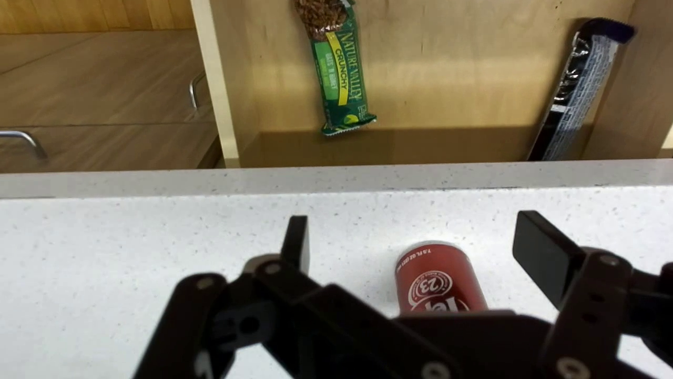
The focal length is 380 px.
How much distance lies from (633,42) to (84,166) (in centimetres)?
50.5

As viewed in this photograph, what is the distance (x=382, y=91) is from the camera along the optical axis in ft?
1.230

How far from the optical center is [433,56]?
357 millimetres

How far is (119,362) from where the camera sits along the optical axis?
0.359 metres

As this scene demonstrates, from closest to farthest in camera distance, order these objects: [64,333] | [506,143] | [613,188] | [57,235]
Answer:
1. [613,188]
2. [57,235]
3. [64,333]
4. [506,143]

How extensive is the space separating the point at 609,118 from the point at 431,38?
0.620 feet

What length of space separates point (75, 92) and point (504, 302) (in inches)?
23.78

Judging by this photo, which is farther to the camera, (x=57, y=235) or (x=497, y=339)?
(x=57, y=235)

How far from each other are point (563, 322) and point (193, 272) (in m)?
0.271

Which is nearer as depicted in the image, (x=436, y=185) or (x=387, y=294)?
(x=436, y=185)

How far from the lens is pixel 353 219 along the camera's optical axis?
26.9cm

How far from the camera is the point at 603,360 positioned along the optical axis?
0.070 metres

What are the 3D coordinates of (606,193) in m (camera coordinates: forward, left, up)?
(0.257, -0.178, -0.006)

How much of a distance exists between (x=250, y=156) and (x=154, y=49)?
21.77 inches

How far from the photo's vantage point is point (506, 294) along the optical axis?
310mm

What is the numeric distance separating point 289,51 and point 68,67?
1.724 feet

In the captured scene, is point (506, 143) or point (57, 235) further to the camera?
point (506, 143)

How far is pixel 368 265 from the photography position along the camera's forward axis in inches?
11.52

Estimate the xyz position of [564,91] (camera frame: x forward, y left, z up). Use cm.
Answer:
(35.7, -20.9, 8.7)

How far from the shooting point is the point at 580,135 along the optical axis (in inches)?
15.44

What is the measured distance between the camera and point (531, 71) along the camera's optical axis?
36.4 cm

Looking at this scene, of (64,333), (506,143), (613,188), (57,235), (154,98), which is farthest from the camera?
(154,98)

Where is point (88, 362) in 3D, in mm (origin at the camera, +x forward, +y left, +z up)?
(357, 234, -165)
